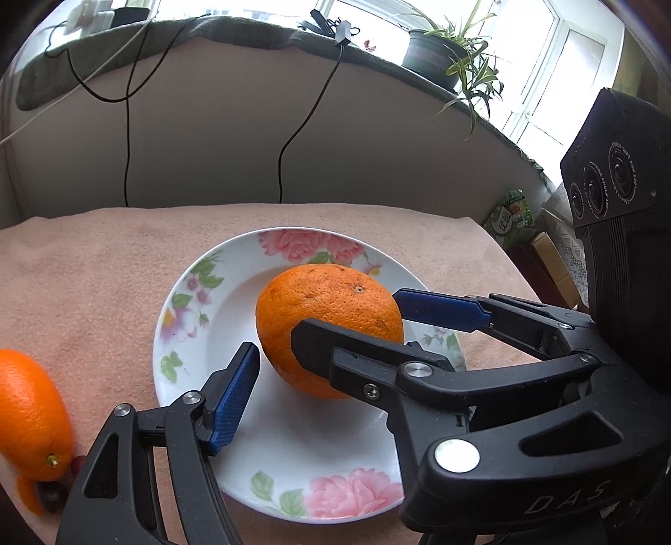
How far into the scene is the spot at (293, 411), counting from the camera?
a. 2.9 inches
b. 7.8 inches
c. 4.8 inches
c. 4.8 inches
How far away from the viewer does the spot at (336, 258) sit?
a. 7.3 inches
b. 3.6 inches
a. 7.3 inches
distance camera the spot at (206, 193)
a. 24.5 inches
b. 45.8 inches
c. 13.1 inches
c. 13.1 inches
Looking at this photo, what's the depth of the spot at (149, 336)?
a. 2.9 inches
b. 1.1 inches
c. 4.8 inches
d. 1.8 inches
c. 4.8 inches
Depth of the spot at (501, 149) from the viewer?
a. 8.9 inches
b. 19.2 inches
b. 19.2 inches
